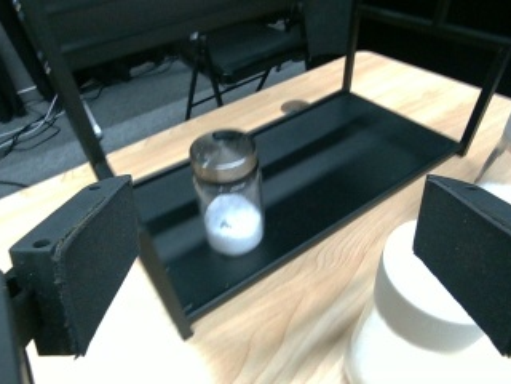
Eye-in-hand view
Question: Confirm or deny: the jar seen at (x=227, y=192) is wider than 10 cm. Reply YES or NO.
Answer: NO

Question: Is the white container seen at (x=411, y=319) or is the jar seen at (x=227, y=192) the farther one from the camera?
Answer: the jar

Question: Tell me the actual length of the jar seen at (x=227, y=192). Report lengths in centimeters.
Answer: About 11.2 cm.

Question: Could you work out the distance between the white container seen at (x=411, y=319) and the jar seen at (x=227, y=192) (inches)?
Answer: Close to 6.2 in.

